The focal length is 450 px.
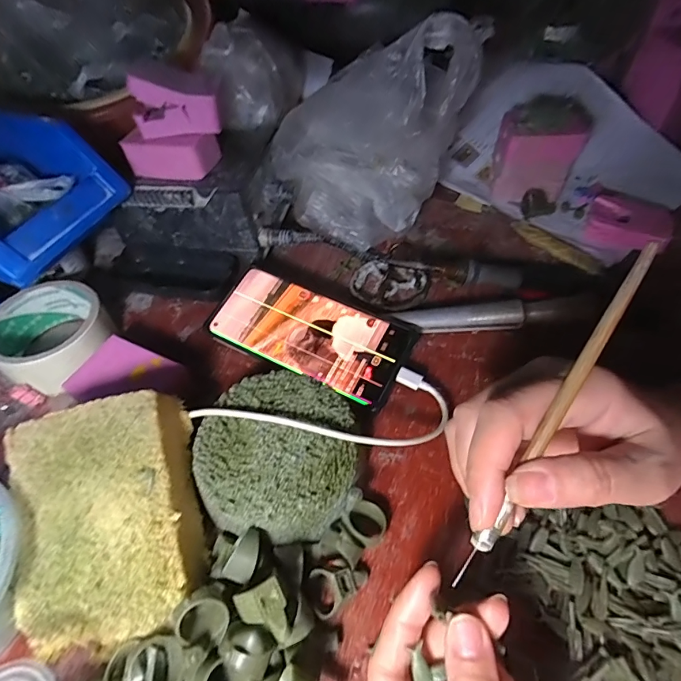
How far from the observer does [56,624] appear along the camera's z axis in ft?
0.743

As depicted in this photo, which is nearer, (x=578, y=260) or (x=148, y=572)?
(x=148, y=572)

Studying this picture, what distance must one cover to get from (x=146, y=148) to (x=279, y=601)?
35.6 centimetres

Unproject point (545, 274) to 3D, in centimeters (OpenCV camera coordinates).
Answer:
(18.8, -6.0, 40.7)

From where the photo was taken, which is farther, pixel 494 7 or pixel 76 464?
pixel 494 7

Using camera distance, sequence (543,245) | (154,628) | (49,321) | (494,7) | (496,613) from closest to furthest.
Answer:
(496,613)
(154,628)
(49,321)
(543,245)
(494,7)

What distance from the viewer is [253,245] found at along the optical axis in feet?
1.318

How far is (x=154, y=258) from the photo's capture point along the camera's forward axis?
436 millimetres

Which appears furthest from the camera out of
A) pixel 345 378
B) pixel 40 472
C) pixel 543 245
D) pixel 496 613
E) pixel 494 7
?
pixel 494 7

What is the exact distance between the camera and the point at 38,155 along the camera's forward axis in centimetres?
37.1

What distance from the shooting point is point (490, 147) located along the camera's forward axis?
20.72 inches

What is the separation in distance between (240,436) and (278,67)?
14.30 inches

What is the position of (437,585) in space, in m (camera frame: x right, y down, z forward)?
(0.045, 0.113, 0.205)

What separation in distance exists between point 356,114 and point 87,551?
355 mm

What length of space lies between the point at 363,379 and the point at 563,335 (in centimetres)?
16.9

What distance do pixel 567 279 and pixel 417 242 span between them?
14.2 cm

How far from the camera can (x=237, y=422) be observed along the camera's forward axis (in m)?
0.283

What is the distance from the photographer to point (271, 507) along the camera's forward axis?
0.252 metres

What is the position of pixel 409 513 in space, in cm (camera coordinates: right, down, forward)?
(4.5, 11.1, 28.6)

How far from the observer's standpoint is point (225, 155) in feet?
1.309

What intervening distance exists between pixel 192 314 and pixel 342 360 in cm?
15.1

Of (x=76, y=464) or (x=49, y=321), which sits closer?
(x=76, y=464)

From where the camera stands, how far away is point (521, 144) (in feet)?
1.423
